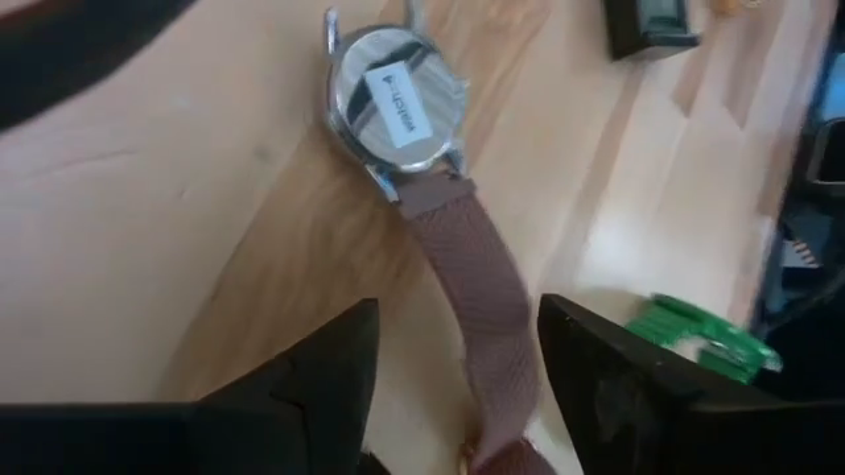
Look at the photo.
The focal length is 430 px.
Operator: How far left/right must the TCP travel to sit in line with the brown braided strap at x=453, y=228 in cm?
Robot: About 0.3 centimeters left, I think.
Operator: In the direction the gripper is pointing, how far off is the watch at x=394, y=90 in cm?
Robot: The watch at x=394, y=90 is 1.2 centimeters ahead.
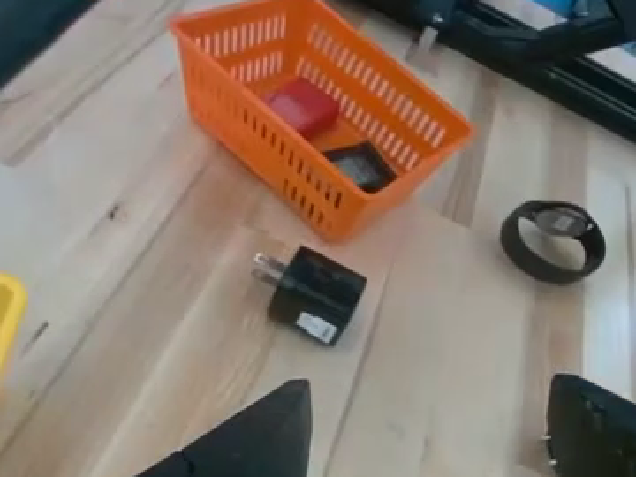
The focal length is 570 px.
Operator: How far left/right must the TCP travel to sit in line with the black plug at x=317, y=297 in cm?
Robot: About 4.3 centimeters left, I think.
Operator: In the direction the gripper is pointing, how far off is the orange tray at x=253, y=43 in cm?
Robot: The orange tray at x=253, y=43 is 29.9 centimeters ahead.
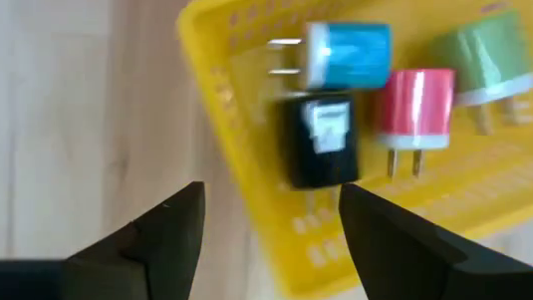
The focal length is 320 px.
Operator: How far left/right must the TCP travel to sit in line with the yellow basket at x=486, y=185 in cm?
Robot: About 9.7 centimeters right, I think.
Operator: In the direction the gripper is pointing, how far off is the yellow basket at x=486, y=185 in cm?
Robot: The yellow basket at x=486, y=185 is 2.9 centimeters ahead.
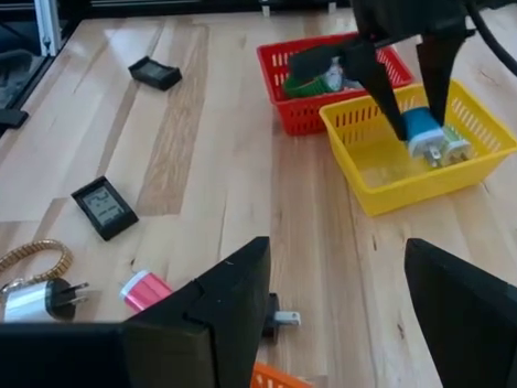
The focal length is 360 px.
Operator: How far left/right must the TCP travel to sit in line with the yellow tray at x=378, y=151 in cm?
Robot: About 6.9 centimeters right, I think.
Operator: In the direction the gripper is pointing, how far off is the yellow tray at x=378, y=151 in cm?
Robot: The yellow tray at x=378, y=151 is 28.0 centimeters ahead.
